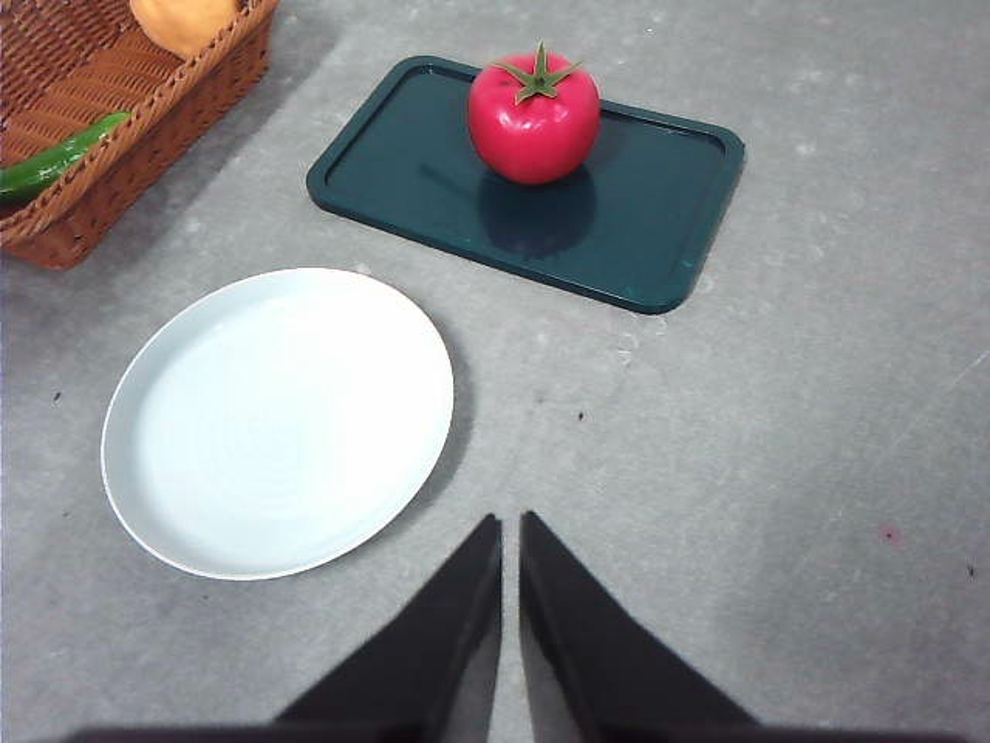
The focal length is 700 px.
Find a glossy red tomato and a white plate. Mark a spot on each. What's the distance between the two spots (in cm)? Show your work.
Glossy red tomato: at (534, 118), depth ≈ 41.1 cm
White plate: at (280, 420), depth ≈ 38.0 cm
Offset across the image ≈ 22.4 cm
Depth offset = 41.1 - 38.0 = 3.1 cm
Straight-line distance = √(offset across the image² + depth offset²) = √(22.4² + 3.1²) = 22.6 cm
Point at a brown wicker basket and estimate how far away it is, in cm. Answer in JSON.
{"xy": [109, 93], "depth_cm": 53.0}
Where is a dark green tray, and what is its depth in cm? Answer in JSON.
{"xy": [650, 203], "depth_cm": 44.9}
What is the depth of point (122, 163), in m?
0.442
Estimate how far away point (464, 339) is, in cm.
40.8
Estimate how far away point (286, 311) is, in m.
0.415
